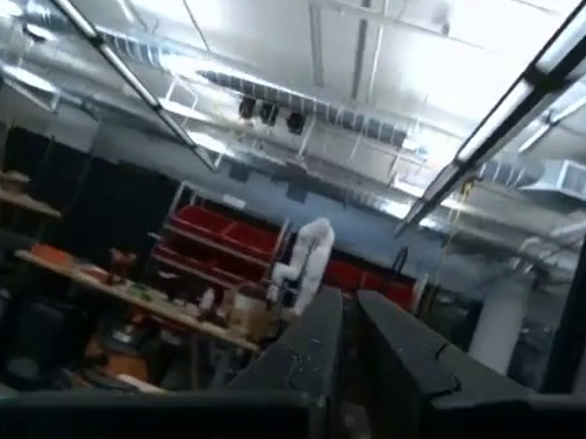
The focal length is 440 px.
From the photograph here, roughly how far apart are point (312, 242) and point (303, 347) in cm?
272.6

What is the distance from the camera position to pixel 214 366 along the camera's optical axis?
3.205 m

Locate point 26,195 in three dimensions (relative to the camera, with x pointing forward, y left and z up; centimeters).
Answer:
(385.2, 227.2, 20.6)

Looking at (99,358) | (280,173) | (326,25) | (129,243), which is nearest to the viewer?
(99,358)

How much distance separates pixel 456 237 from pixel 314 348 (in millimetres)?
4891

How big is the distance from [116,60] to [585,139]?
4.028 meters

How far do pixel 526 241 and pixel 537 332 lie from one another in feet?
3.086

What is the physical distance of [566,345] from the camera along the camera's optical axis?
71.7 cm

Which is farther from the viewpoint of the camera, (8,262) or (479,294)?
(479,294)

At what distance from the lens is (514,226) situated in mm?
4427

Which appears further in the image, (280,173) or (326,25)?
(280,173)

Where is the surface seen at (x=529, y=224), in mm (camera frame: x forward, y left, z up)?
(4217, -2334, -54)

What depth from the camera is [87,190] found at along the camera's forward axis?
441.9 centimetres

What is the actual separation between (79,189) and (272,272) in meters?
2.586

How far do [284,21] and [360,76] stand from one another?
72.4cm

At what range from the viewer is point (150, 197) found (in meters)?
4.445

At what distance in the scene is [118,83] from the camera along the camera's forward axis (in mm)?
4728

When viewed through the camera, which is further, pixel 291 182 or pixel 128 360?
pixel 291 182

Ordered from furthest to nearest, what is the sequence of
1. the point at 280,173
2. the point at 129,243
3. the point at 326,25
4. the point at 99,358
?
the point at 280,173 → the point at 129,243 → the point at 326,25 → the point at 99,358

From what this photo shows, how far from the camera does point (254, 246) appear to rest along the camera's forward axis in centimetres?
408.9

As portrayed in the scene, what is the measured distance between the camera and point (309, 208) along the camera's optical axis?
4729 mm

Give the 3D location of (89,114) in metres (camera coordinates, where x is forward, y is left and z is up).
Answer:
(4.921, 2.216, 1.138)

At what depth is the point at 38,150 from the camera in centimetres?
455.2
